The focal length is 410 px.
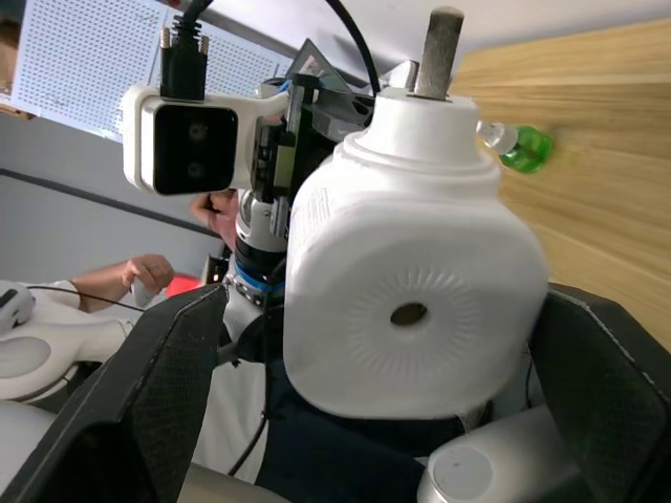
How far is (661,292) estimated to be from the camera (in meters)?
0.279

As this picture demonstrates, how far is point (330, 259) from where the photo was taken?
78mm

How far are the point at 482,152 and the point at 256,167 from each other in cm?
13.7

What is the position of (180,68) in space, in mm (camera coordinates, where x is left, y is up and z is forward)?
(66, 79, 176)

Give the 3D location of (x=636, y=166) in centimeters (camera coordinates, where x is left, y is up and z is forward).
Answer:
(-24.2, 6.8, 32.2)

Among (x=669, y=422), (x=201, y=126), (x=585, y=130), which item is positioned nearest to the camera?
(x=669, y=422)

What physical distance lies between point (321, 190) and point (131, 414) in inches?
2.09

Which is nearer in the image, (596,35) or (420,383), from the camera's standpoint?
(420,383)

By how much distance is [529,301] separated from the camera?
8.4 cm

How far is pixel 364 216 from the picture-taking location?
7.3 centimetres

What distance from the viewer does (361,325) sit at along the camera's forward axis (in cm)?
8.7

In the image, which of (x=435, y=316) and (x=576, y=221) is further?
(x=576, y=221)

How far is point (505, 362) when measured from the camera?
3.65 inches

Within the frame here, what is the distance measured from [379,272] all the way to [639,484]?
51mm

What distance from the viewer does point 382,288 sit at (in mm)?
82

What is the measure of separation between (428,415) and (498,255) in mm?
47

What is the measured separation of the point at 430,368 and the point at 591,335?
1.37 inches

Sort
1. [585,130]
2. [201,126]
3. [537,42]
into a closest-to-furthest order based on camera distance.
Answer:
1. [201,126]
2. [585,130]
3. [537,42]

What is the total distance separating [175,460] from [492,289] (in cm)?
6.6

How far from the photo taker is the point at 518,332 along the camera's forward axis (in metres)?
0.088

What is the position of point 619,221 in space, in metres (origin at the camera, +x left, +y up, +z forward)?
(-0.227, 0.024, 0.323)

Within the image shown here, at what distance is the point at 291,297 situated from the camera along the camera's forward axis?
8.5 centimetres

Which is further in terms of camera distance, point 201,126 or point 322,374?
point 201,126
